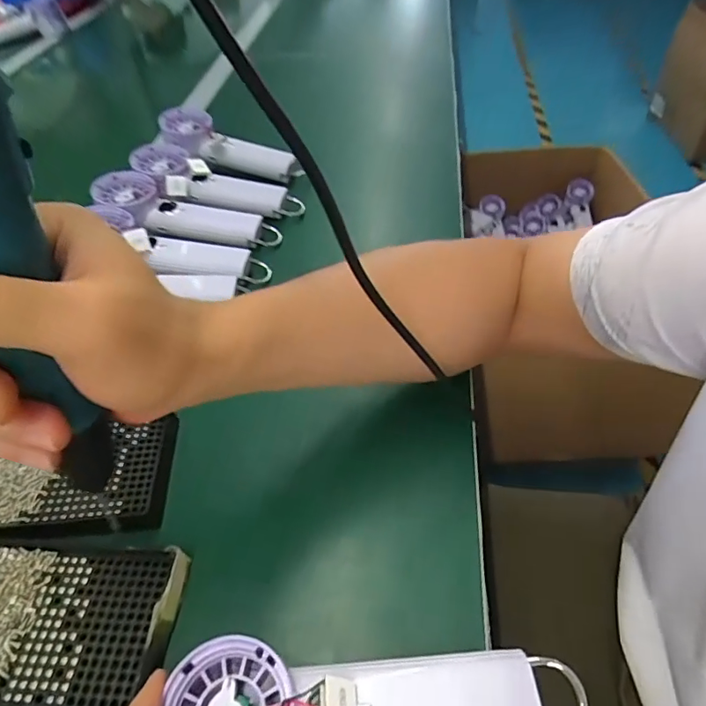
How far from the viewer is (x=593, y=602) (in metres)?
0.498

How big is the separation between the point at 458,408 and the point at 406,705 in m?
0.203

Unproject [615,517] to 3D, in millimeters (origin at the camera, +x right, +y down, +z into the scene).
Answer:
(273, 171, 512)

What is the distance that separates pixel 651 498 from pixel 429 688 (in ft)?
0.663

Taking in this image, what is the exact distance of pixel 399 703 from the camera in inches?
9.13

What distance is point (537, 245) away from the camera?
13.35 inches

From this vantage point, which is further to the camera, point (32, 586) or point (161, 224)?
point (161, 224)

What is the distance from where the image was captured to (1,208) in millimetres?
149

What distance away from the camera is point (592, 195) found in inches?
50.81

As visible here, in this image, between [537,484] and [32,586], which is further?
[537,484]

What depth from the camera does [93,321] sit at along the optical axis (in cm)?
16.3

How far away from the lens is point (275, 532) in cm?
36.7

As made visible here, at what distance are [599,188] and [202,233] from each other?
1205 millimetres

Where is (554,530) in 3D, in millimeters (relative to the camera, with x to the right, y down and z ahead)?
(215, 190, 526)

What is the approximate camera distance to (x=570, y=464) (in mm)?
901

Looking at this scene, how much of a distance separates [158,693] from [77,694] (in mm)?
78

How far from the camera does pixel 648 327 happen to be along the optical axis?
264mm

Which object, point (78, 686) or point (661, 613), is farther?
point (661, 613)

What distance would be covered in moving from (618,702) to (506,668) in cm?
32.4

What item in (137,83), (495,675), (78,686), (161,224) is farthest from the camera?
(137,83)

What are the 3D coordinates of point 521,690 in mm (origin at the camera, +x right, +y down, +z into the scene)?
(80, 160, 233)

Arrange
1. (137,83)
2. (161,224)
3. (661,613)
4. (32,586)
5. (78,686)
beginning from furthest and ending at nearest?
(137,83)
(161,224)
(661,613)
(32,586)
(78,686)

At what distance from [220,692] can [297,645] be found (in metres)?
0.064
